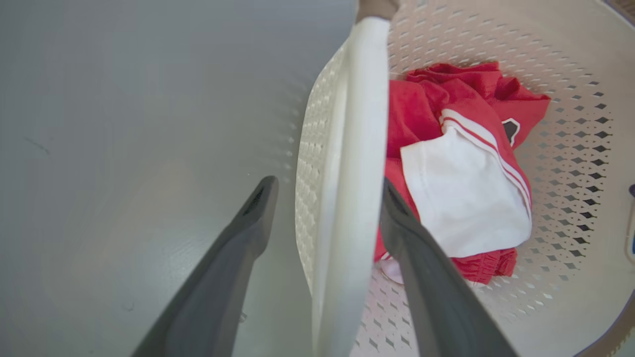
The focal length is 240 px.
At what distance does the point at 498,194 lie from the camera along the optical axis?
17.1 centimetres

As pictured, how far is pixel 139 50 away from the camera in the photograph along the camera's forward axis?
0.170 meters

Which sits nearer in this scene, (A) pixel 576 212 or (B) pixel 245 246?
(B) pixel 245 246

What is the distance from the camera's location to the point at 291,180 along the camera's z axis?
21.1 cm

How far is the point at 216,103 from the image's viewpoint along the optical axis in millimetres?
188

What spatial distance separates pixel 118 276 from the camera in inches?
7.21

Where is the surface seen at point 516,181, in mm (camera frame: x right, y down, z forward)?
(150, 8, 176)

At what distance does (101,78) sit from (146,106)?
0.034m

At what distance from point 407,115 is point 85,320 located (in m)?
0.289

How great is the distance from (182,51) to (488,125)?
22.6 centimetres

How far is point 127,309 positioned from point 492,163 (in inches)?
11.74

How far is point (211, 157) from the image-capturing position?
193 millimetres

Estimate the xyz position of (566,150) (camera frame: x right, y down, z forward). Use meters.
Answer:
(0.215, -0.017, 0.197)

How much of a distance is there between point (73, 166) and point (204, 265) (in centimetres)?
17.6

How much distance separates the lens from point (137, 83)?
0.171m

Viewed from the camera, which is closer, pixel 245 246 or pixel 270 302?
pixel 245 246

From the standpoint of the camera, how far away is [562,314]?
0.556 ft

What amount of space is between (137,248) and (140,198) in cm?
4.0

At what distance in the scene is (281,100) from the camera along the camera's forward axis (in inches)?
7.89

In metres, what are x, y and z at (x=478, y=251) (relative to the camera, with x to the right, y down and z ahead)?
(0.124, 0.061, 0.180)

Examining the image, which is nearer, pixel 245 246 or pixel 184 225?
pixel 245 246
